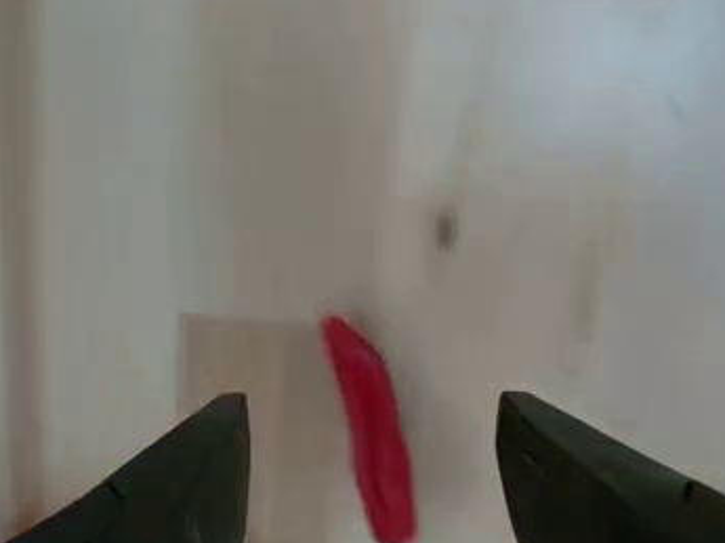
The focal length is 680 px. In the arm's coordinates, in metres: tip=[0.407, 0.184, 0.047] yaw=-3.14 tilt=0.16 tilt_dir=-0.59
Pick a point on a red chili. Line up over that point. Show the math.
Red chili: pixel (368, 438)
Where the gripper would land: (385, 341)
Offset right in the image ≈ -0.003 m
Offset up in the image ≈ -0.021 m
Image right, in the arm's axes = (cos(yaw), sin(yaw)) = (cos(-3.14), sin(-3.14)) = (-1.000, -0.002)
Image up, in the arm's axes = (-sin(yaw), cos(yaw)) = (0.002, -1.000)
Move = offset right · image right + offset up · image up = -0.003 · (-1.000, -0.002) + (-0.021) · (0.002, -1.000) = (0.003, 0.021) m
Target = tip + move = (0.407, 0.184) + (0.003, 0.021) = (0.410, 0.205) m
Length of the move = √(0.003² + 0.021²) = 0.021 m
Lined up to begin with (within 0.02 m)? 0.021 ≥ 0.02, so no
